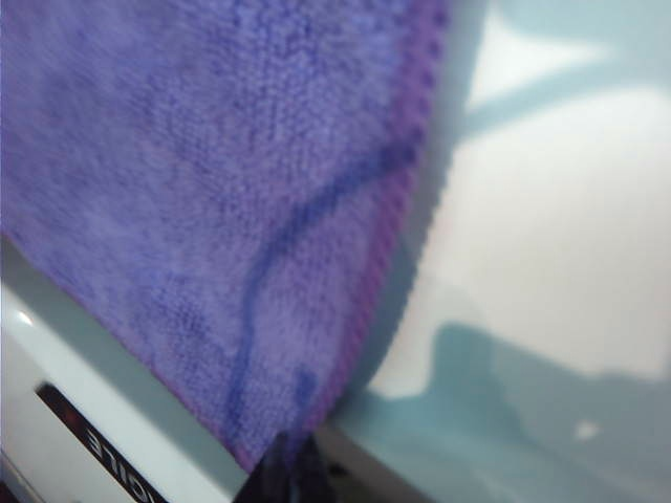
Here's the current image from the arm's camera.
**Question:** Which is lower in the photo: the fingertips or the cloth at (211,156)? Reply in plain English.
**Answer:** The fingertips are lower in the photo.

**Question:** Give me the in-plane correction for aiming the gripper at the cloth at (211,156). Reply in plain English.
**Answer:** Correction is 21mm to the left and 43mm up.

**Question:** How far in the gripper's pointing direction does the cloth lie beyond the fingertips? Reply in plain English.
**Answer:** Roughly 40mm ahead of the tips.

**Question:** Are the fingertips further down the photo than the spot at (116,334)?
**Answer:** Yes.

